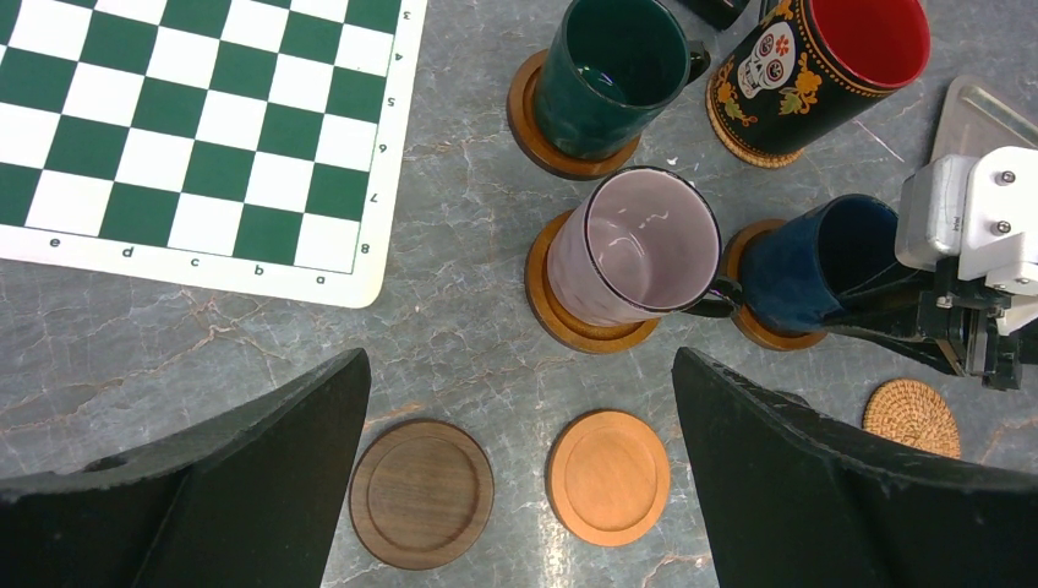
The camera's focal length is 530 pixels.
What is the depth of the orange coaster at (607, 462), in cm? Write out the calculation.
Actual size ≈ 8.9 cm
Edge pixels: (608, 410), (608, 545)
Size in the image = 545 - 410 = 135 px
Distance from the camera = focal length * actual size / size in the image = 530 * 8.9 / 135 = 34.9 cm
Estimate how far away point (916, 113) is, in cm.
52.6
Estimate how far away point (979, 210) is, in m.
0.194
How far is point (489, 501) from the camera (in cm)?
33.9
